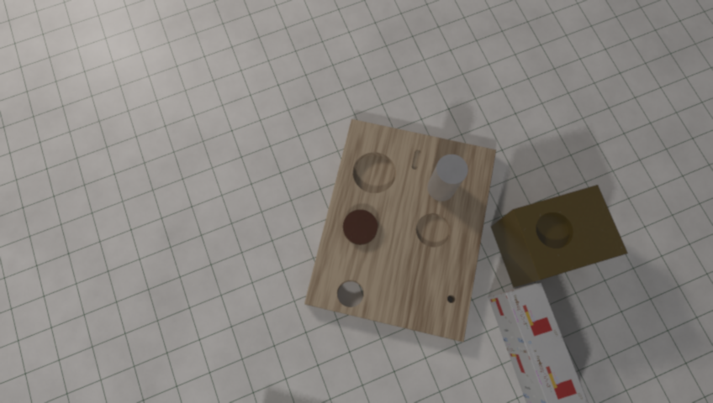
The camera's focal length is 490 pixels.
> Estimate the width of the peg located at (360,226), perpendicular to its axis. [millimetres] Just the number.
36
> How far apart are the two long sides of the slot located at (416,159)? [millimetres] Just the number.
7
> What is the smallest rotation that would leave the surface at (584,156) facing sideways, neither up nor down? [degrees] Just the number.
90
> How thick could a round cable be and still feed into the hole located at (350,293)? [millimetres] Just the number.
27
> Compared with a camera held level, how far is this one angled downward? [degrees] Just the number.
75
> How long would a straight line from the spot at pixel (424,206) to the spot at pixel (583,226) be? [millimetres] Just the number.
152
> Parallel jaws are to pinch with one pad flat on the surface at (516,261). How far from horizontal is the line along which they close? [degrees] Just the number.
0
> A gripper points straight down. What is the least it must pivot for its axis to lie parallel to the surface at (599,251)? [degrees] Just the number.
90
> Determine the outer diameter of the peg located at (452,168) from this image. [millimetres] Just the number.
29
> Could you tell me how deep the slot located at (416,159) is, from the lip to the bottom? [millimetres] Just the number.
3
